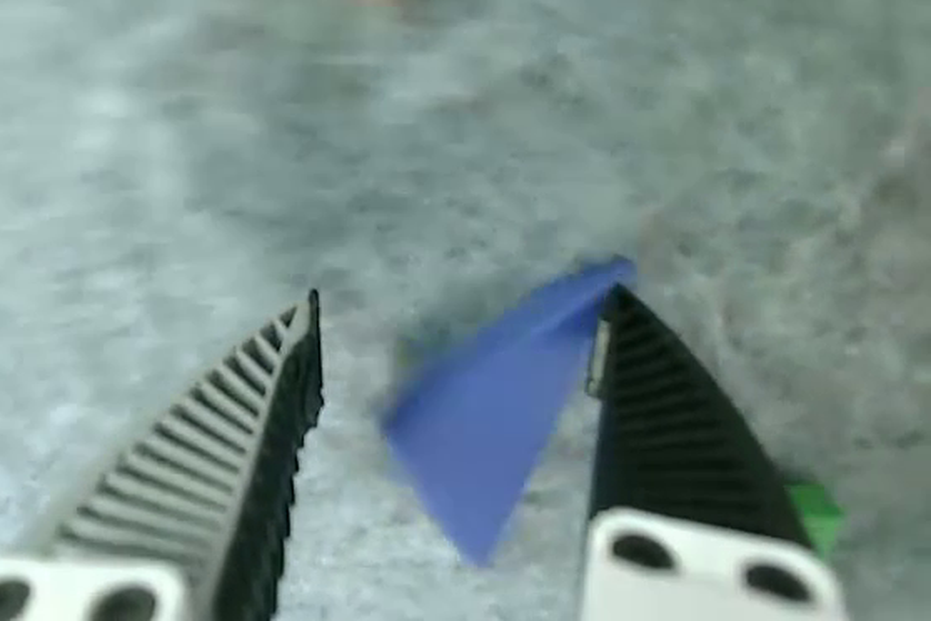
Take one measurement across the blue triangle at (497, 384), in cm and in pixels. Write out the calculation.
True size ~ 2.1 cm
Edge pixels: (444, 358), (558, 415)
Size in pixels = sqrt((558 - 444)**2 + (415 - 358)**2) = 127 px
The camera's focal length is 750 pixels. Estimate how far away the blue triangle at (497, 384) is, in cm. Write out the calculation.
Distance from the camera = focal length * true size / size in pixels = 750 * 2.1 / 127 = 12.4 cm
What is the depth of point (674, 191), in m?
0.113
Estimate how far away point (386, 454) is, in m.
0.137
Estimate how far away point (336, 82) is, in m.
0.105
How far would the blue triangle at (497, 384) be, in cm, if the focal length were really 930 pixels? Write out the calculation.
Distance from the camera = focal length * true size / size in pixels = 930 * 2.1 / 127 = 15.4 cm
